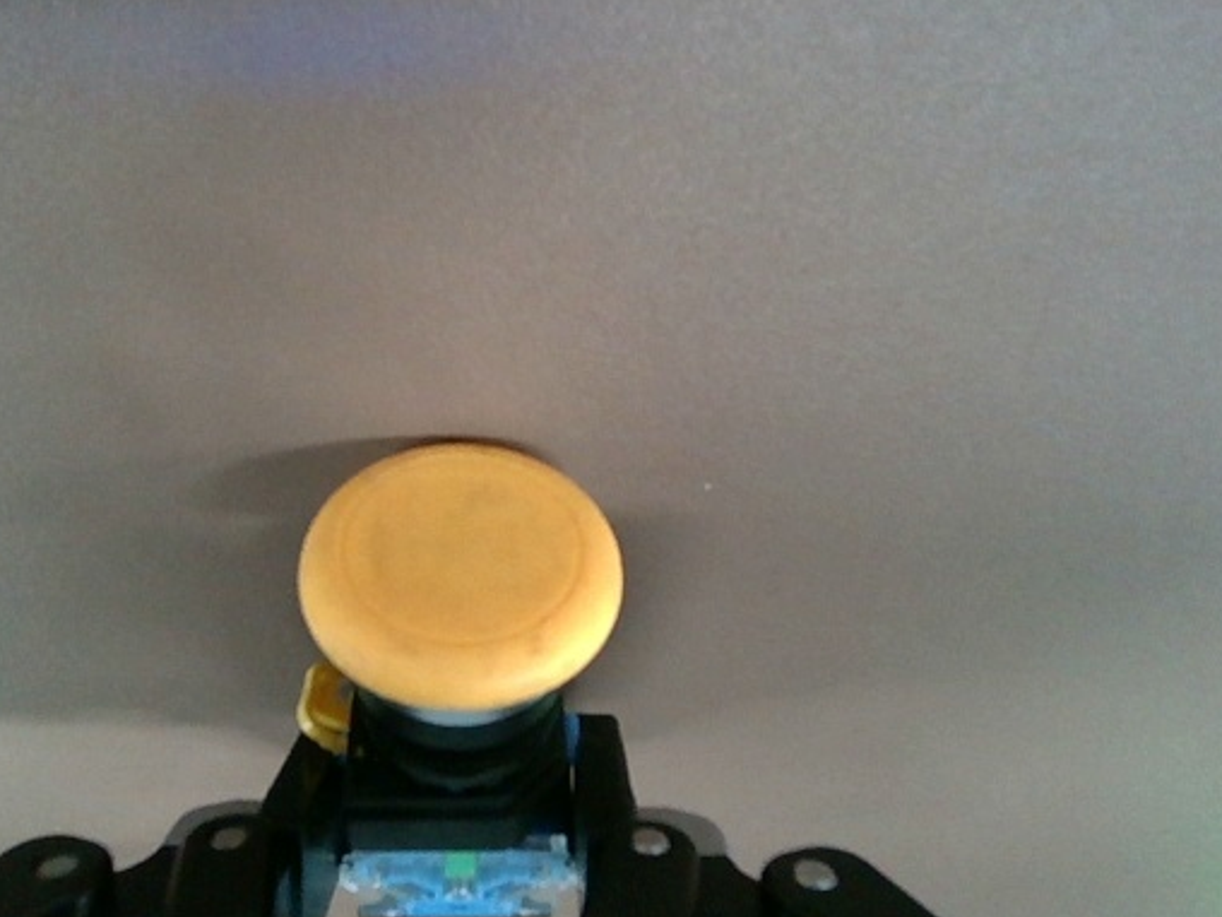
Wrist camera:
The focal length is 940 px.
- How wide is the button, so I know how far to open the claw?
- Roughly 39 mm
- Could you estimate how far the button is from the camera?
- Roughly 112 mm
